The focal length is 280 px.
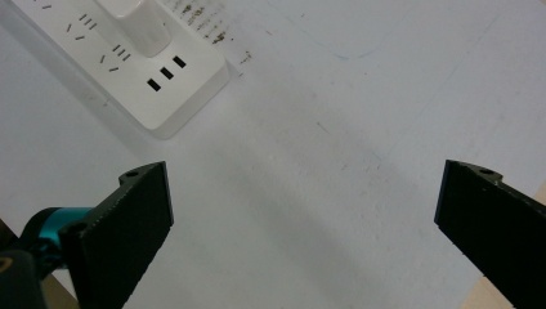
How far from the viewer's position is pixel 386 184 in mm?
242

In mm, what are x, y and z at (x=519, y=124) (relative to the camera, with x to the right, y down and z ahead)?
(231, -28, 260)

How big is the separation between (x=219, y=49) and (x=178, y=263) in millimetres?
192

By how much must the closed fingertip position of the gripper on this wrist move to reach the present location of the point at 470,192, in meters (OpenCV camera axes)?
(0.049, 0.005, -0.031)

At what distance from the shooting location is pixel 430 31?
0.912ft

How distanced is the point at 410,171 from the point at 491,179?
0.592 feet

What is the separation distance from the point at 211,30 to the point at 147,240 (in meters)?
0.24

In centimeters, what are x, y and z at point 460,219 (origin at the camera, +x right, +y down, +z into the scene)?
(5.7, 2.0, 8.5)

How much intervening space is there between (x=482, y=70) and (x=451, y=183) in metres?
0.25

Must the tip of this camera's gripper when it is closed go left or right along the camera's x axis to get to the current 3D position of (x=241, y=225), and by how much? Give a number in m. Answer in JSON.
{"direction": "left", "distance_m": 0.034}

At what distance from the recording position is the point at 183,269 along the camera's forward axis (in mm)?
222

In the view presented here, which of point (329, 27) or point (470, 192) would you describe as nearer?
point (470, 192)

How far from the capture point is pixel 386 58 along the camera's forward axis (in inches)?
10.59

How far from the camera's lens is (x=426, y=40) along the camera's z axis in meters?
0.28

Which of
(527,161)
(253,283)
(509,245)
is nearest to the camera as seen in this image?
(509,245)

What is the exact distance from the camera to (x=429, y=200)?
24.1cm

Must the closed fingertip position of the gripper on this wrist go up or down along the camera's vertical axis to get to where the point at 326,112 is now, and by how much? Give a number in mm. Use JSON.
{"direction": "up", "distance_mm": 44}

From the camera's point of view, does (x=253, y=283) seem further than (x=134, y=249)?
Yes

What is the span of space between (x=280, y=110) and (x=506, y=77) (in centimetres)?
22.4

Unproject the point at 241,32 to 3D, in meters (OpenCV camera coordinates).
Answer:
(-0.030, -0.117, 0.269)

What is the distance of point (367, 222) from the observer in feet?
0.77

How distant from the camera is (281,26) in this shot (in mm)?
272

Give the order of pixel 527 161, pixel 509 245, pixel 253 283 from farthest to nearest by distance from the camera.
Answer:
pixel 527 161 > pixel 253 283 > pixel 509 245

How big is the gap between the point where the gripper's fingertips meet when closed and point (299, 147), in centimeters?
13.6

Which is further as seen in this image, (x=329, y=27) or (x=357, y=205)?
(x=329, y=27)

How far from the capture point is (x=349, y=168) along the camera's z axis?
0.24 m
